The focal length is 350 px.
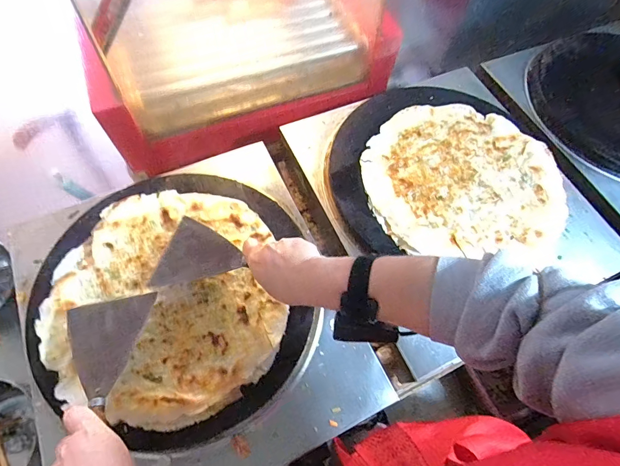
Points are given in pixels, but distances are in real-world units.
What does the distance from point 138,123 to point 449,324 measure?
598 millimetres

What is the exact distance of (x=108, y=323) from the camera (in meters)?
0.441

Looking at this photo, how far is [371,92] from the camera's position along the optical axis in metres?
0.759

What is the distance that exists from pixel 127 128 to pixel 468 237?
1.938 feet

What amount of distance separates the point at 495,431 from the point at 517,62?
2.426 ft

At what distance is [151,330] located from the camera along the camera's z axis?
0.468 metres

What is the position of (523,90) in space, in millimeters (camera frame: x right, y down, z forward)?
(440, -292, 722)

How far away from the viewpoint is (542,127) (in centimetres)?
67.9

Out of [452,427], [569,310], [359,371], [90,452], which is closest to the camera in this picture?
[569,310]

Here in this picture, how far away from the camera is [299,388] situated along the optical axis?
489mm

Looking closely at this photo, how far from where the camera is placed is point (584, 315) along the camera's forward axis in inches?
9.06

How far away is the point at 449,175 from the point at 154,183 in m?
0.489

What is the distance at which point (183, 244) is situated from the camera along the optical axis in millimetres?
491

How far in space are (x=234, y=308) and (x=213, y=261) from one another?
75mm

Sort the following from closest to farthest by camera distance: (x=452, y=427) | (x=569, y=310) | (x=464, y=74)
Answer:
(x=569, y=310) → (x=452, y=427) → (x=464, y=74)

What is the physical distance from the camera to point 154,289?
1.609 ft

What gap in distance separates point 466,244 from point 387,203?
0.441ft

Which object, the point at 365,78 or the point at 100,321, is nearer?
the point at 100,321

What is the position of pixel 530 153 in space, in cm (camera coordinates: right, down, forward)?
(37.7, -13.5, 60.0)

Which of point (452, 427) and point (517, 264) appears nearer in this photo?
point (452, 427)

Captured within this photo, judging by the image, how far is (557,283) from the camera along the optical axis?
10.22 inches

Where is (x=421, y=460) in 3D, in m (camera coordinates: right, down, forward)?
(0.123, 0.252, 0.389)

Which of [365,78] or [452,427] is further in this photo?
[365,78]
